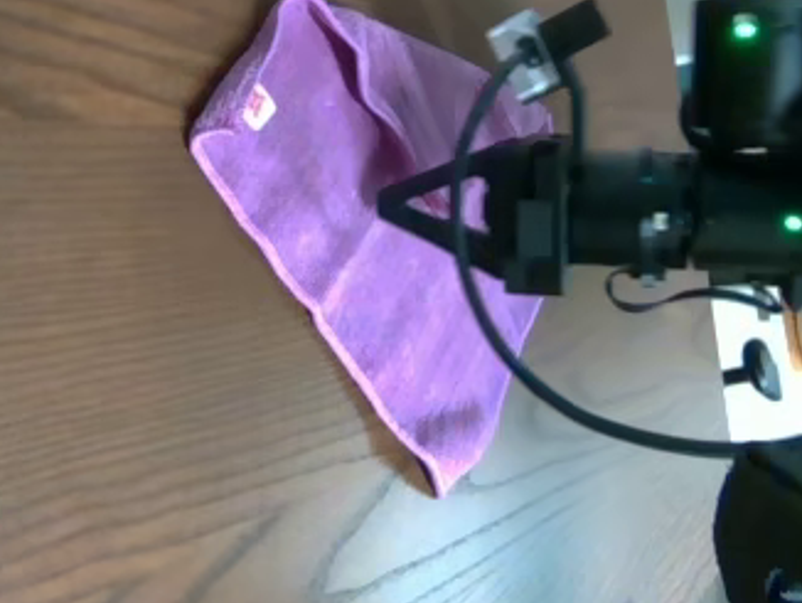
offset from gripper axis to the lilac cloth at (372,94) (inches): right by 1 and down by 3
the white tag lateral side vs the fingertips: left
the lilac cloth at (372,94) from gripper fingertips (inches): 15
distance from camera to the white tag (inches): 15
